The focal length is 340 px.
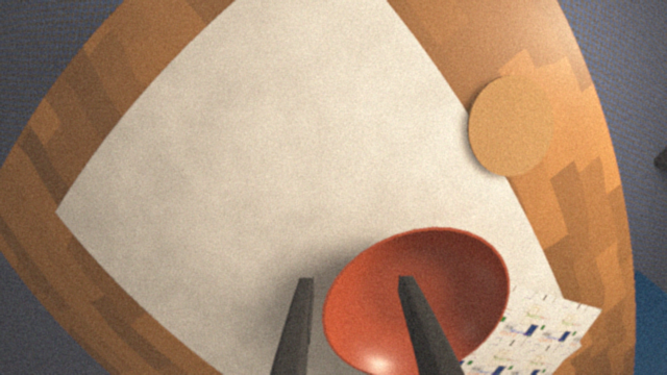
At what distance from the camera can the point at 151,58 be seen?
267 millimetres

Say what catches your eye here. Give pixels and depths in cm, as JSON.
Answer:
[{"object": "bowl", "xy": [446, 281], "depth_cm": 34.1}, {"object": "coaster", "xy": [510, 125], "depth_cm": 28.9}]

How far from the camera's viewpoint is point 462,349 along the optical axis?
1.108ft

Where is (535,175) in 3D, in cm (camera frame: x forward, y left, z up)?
(31.0, -20.7, 1.2)

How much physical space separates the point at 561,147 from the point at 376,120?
20.0cm

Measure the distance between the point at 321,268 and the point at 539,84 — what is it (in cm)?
28.3

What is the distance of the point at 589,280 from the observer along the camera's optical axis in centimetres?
36.0

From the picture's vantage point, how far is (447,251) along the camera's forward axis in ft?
1.065

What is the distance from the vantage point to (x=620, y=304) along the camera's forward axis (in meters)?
0.381

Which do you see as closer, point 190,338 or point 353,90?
point 353,90

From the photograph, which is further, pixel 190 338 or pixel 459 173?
pixel 190 338

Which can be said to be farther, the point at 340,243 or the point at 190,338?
the point at 190,338

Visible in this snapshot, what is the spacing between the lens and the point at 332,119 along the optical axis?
11.41 inches

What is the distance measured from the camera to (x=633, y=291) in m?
0.375

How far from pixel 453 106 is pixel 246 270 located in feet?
0.838

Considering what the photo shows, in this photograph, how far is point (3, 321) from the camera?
1212 millimetres

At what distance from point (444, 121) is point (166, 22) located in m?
0.266

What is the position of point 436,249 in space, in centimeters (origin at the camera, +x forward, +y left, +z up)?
(32.5, -10.1, -6.1)
